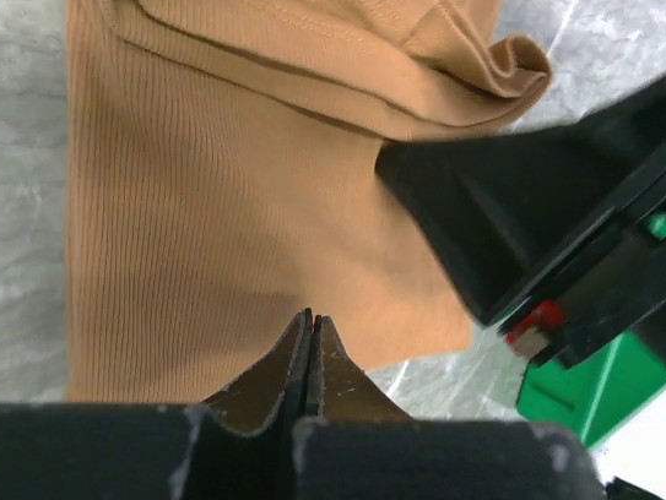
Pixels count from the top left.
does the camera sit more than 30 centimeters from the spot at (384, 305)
No.
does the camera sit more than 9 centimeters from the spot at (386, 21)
Yes.
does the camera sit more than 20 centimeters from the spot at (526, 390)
Yes.
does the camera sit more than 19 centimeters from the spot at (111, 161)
No.
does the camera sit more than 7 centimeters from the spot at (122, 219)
Yes.
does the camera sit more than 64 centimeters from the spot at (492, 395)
No.
